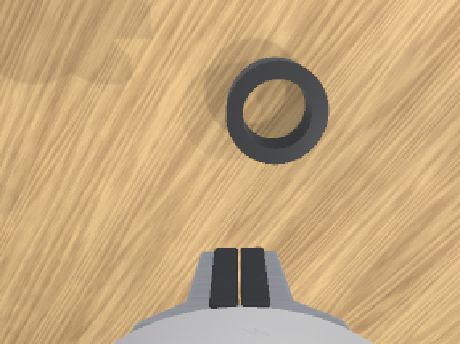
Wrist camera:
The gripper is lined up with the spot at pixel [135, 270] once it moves 6.3 centimeters left and 7.3 centimeters down.
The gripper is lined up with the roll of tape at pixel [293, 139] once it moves 2.7 centimeters right and 1.3 centimeters up.
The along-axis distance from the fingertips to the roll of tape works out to 9.1 centimeters.
